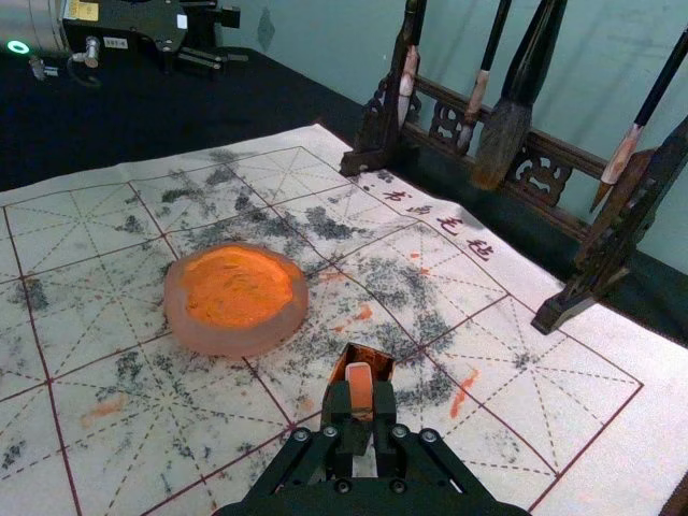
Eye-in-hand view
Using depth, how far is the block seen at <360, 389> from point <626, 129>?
Around 368 mm
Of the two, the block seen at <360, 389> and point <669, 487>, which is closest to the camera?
The block seen at <360, 389>
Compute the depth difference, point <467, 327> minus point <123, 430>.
Around 78 mm
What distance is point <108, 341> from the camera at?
Around 259 mm
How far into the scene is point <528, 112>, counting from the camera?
Around 296 mm
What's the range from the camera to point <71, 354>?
Around 250 mm
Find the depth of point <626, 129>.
Around 374 mm
